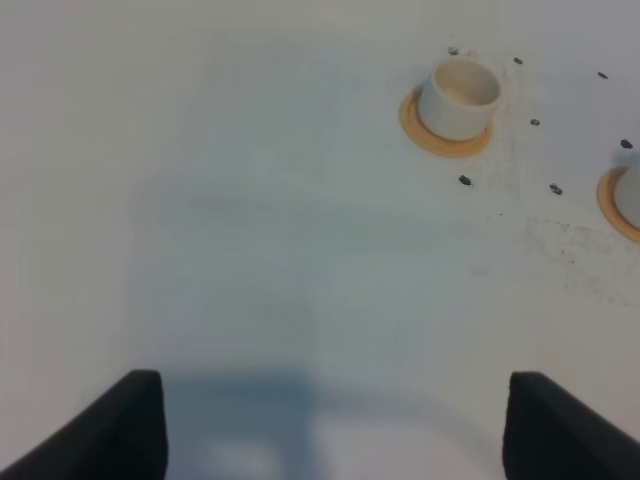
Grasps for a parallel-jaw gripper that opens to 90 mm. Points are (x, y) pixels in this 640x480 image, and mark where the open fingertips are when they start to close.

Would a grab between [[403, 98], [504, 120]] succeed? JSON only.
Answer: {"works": true}

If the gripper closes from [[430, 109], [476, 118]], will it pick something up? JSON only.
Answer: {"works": false, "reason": "too_narrow"}

